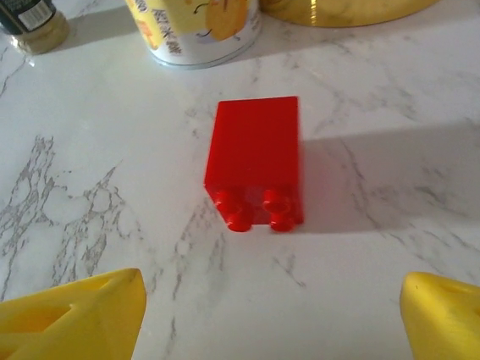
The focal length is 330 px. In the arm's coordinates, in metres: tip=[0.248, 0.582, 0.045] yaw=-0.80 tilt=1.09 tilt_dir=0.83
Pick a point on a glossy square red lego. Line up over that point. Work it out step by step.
Glossy square red lego: pixel (252, 175)
Spot straight below the gripper: (282, 310)
Gap right in the picture ≈ -0.005 m
Gap up in the picture ≈ 0.033 m
Picture right, in the arm's axes = (cos(yaw), sin(yaw)) = (cos(-0.80), sin(-0.80)) = (0.697, -0.717)
Picture up, in the arm's axes = (-sin(yaw), cos(yaw)) = (0.717, 0.697)
Move = gap right × picture right + gap up × picture up = -0.005 × (0.697, -0.717) + 0.033 × (0.717, 0.697) = (0.020, 0.027) m
Target = tip + move = (0.248, 0.582) + (0.020, 0.027) = (0.268, 0.609) m
Length of the move = √(0.020² + 0.027²) = 0.034 m
Lined up before the move (within 0.02 m)? 0.034 ≥ 0.02, so no
